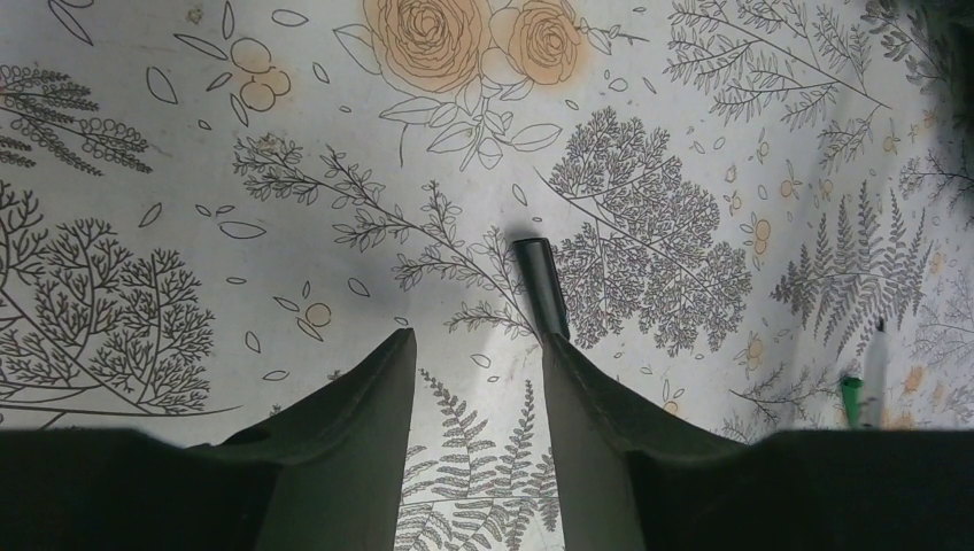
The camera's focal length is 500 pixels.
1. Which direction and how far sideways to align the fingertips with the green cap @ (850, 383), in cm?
Right 21.4 centimeters
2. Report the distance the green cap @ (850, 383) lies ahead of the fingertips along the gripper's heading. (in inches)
About 2.2 inches
